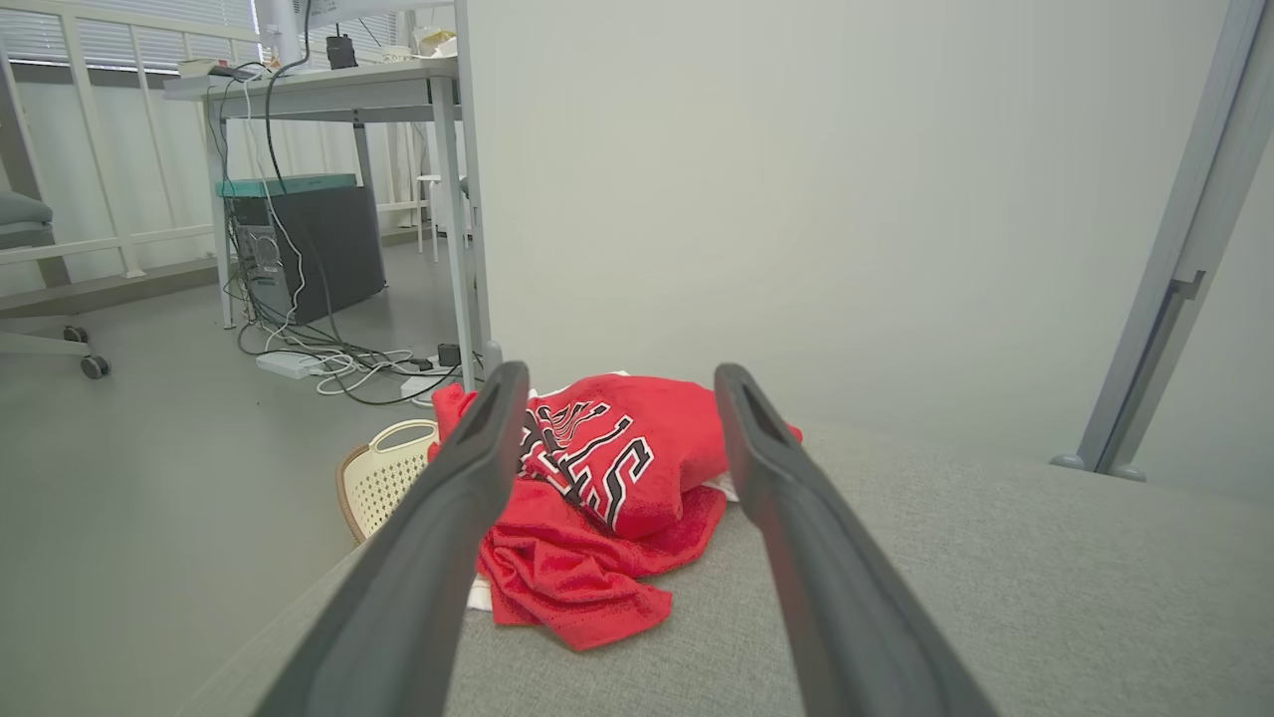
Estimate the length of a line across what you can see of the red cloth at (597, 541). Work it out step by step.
Actual size: about 17.0 cm
Endpoints: (565, 640), (652, 377)
Size in pixels = sqrt((652 - 565)^2 + (640 - 377)^2) = 277 px
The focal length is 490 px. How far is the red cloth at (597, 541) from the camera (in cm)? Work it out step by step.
Depth = focal length * actual size / size in pixels = 490 * 17.0 / 277 = 30.1 cm
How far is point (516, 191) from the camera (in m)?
0.864
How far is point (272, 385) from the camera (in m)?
1.372
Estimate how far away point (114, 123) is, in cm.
194.9
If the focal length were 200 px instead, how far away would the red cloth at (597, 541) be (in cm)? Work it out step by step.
Depth = focal length * actual size / size in pixels = 200 * 17.0 / 277 = 12.3 cm
